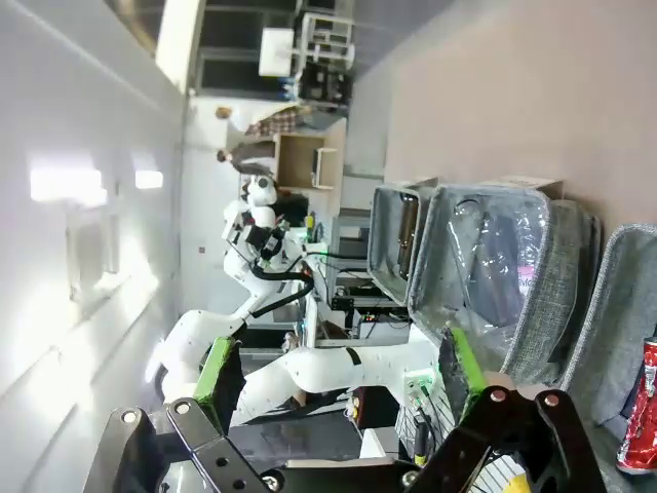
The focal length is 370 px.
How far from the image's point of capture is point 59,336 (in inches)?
72.98

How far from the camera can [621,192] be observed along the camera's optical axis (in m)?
0.313

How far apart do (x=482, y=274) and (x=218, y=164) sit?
14.052 feet

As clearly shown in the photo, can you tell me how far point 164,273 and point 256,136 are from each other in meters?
1.811

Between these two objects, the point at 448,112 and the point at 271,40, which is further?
the point at 271,40

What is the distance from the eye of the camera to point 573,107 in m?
0.377

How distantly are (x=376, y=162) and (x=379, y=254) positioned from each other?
2681 millimetres

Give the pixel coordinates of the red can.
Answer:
(645, 410)

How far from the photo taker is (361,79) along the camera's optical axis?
13.171 ft

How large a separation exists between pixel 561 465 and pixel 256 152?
407.7 centimetres

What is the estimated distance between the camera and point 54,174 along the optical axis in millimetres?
1805

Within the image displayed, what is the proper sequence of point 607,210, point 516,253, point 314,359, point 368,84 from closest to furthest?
1. point 607,210
2. point 516,253
3. point 314,359
4. point 368,84

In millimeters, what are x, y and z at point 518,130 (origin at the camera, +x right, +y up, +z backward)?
(284, 184, -490)

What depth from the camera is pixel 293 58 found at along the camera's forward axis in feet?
13.529

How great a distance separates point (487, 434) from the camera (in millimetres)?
89

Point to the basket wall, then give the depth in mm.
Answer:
(616, 308), 279 mm

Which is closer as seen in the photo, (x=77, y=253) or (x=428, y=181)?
(x=428, y=181)

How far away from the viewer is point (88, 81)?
2047 millimetres

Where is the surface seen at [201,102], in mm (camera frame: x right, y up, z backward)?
(-1618, 1930, -4309)
